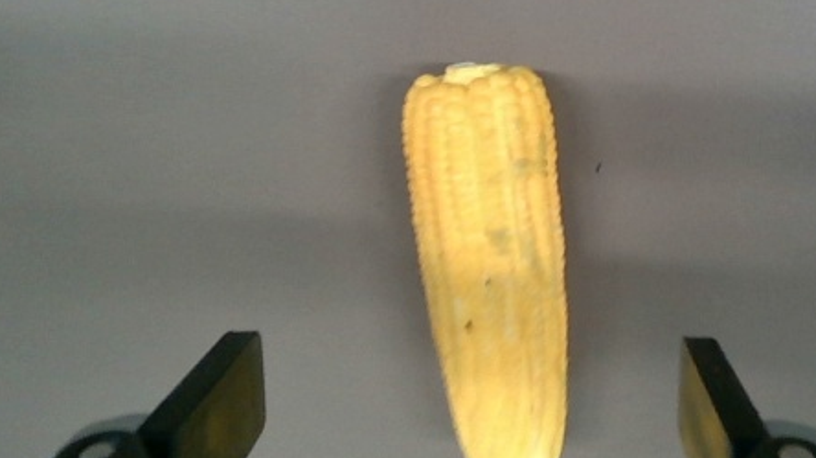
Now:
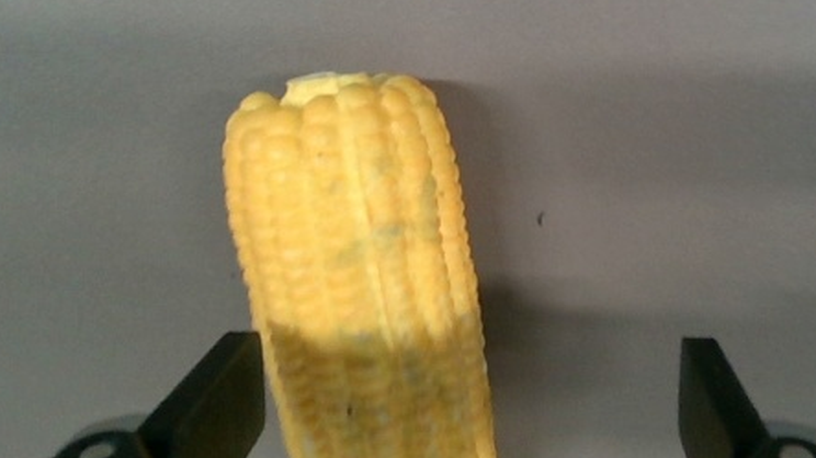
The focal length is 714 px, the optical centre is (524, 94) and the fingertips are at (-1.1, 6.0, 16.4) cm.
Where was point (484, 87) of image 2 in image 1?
[565, 77]
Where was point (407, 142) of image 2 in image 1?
[530, 109]
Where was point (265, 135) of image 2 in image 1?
[444, 101]
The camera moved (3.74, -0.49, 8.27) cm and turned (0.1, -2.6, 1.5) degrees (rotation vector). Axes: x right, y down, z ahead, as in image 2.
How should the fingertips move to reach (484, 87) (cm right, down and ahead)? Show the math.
In image 1: (565, 77)
Lens distortion: small
Without the rotation = (565, 77) rotated by (-0.1, 2.6, -1.5) degrees = (597, 77)
Disparity in x = 597 − 484 = 113 px
Pixels from centre = 597 − 524 = 73 px
Depth = (focal length × move right − pixels from centre × move ahead) / disparity = (714 × 3.74 − 73 × 8.27) / 113 = (2670.36 − 603.71) / 113 = 2066.65 / 113 = 18.3 cm
Right of the camera = (x − centre x) × depth / focal length = (484 − 524) × 18.3 / 714 = -1.0 cm
Down from the camera = (y − centre y) × depth / focal length = (87 − 94) × 18.3 / 714 = -0.2 cm
From the fingertips = (right, down, depth) − fingertips = (-1.0, -0.2, 18.3) − (-1.1, 6.0, 16.4) = (0.1, -6.2, 1.9) cm
Is that point where the fingertips would close? no
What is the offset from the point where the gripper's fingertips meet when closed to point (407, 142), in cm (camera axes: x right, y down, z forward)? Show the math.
In image 1: (530, 109)
Lens distortion: small
Without the rotation = (530, 109) rotated by (-0.1, 2.6, -1.5) degrees = (563, 110)
Disparity in x = 563 − 407 = 156 px
Pixels from centre = 563 − 524 = 39 px
Depth = (focal length × move right − pixels from centre × move ahead) / disparity = (714 × 3.74 − 39 × 8.27) / 156 = (2670.36 − 322.53) / 156 = 2347.83 / 156 = 15.1 cm
Right of the camera = (x − centre x) × depth / focal length = (407 − 524) × 15.1 / 714 = -2.5 cm
Down from the camera = (y − centre y) × depth / focal length = (142 − 94) × 15.1 / 714 = 1.0 cm
From the fingertips = (right, down, depth) − fingertips = (-2.5, 1.0, 15.1) − (-1.1, 6.0, 16.4) = (-1.4, -5.0, -1.3) cm
Is that point where the fingertips would close? no
